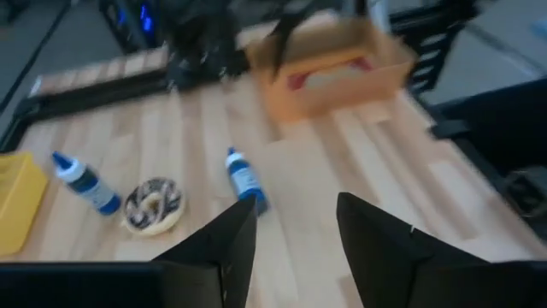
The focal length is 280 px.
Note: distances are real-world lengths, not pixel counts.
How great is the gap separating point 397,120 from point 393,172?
0.355 feet

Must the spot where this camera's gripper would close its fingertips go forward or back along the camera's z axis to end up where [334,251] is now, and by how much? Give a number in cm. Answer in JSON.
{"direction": "forward", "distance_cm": 21.9}

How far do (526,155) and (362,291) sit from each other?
77.5 cm

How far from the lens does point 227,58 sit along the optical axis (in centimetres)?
58.2

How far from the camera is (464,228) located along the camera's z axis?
1.075ft

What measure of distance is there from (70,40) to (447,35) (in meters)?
3.514

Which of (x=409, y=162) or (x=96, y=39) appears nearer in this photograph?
(x=409, y=162)

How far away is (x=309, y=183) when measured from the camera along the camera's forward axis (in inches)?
15.56

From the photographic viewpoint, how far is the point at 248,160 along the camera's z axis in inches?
17.16

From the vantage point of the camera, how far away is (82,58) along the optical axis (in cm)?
256.0

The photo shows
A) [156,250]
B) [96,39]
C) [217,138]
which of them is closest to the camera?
[156,250]

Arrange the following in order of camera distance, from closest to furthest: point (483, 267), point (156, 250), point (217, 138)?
point (483, 267) → point (156, 250) → point (217, 138)

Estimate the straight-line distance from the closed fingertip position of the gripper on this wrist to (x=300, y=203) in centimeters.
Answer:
27.1

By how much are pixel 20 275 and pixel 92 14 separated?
4265 mm

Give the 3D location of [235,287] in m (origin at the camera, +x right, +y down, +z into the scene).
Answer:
(-0.010, 0.033, 0.069)

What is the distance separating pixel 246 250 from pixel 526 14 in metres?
3.202

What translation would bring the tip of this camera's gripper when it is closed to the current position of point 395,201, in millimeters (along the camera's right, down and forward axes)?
(147, 39, 251)

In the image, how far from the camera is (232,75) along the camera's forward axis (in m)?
0.588

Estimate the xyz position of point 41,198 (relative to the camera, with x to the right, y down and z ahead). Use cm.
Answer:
(-37.3, 6.7, 43.6)

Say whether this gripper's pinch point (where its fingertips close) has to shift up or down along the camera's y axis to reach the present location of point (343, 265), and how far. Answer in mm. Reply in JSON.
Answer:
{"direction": "down", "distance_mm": 106}

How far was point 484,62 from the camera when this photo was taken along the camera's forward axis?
6.289 ft

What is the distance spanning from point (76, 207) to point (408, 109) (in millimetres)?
551

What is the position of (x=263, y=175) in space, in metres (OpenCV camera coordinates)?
(-0.017, 0.028, 0.413)

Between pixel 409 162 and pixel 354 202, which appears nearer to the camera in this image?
pixel 354 202

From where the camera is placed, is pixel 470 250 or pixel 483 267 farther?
pixel 470 250

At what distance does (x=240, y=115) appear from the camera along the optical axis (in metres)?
0.505

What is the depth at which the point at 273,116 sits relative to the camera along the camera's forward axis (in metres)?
0.475
